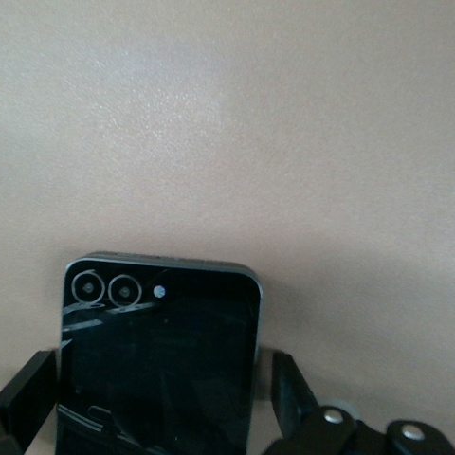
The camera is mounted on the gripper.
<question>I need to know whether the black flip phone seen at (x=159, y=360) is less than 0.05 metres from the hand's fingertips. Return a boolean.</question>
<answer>true</answer>
